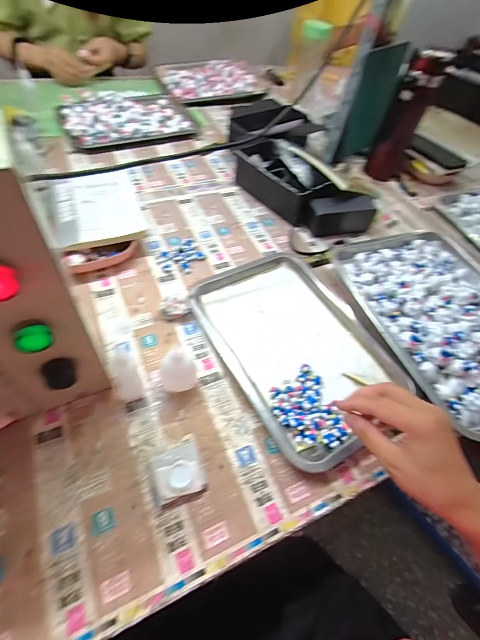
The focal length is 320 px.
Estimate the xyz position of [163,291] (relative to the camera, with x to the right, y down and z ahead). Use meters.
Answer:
(-0.119, -0.045, 0.506)

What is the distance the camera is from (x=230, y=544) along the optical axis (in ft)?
1.038

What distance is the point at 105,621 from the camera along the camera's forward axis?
0.903 ft

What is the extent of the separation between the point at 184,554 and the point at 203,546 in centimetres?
1.8

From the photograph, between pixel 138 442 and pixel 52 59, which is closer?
pixel 138 442

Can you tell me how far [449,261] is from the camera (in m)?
0.562

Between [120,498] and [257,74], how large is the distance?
122.2 centimetres

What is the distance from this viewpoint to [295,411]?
1.293ft

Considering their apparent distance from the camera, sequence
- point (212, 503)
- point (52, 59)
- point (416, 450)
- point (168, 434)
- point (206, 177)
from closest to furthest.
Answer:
point (416, 450) < point (212, 503) < point (168, 434) < point (206, 177) < point (52, 59)

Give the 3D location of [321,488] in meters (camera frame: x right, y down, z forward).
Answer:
(0.091, 0.186, 0.359)

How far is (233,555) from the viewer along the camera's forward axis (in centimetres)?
31.1

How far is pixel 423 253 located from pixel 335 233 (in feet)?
0.522

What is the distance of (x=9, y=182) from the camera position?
0.602 ft

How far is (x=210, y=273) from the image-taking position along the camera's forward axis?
53.9 centimetres

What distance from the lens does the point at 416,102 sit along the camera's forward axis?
2.031 feet

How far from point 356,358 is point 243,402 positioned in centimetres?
17.8

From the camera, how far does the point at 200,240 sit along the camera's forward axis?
58.5 centimetres

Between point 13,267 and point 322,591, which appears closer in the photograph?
point 13,267

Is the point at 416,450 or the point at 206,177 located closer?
the point at 416,450

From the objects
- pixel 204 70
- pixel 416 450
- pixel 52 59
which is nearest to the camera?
pixel 416 450

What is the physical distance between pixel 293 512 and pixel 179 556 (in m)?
0.120

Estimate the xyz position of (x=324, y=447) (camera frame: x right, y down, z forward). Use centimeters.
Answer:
(10.0, 15.0, 38.1)

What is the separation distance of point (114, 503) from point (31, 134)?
740mm
